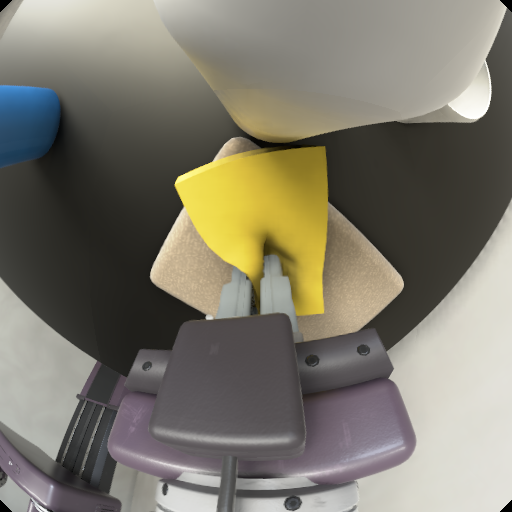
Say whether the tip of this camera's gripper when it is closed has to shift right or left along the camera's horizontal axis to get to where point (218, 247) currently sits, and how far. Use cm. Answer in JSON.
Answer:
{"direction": "left", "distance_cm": 2.3}

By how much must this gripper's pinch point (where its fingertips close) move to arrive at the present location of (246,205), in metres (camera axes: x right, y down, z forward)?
(-0.007, -0.039, -0.047)

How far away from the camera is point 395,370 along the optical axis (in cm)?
27.1

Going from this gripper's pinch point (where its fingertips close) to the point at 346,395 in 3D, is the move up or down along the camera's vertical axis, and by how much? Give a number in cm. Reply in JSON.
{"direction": "down", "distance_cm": 2.7}

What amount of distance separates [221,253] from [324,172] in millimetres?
73

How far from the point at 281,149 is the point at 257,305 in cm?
9.8

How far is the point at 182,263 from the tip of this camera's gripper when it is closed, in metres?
0.062

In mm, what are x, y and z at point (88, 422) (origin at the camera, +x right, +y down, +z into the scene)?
(-526, 523, 370)

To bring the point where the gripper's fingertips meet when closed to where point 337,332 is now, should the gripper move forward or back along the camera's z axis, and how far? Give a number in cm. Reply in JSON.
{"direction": "forward", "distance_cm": 4.7}

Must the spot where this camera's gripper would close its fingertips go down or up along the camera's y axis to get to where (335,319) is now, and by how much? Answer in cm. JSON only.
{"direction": "down", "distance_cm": 5.0}

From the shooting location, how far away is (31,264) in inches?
7.68

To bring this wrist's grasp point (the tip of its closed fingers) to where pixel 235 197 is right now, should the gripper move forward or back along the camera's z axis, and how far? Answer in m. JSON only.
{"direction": "back", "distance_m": 0.051}

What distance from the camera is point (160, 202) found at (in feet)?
0.544

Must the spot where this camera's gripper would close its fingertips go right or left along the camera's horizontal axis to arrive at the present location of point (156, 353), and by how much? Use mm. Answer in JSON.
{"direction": "left", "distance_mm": 42}

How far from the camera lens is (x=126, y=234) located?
17.9 centimetres

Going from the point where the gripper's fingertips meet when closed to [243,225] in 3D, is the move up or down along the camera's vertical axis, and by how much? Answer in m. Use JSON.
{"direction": "up", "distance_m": 0.029}

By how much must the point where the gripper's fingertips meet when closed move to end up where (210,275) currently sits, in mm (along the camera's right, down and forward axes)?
(-39, 3, 12)

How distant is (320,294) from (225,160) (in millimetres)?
109

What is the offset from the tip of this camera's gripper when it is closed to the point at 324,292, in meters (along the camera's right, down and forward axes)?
(0.058, 0.020, 0.021)

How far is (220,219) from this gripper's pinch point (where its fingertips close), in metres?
0.061
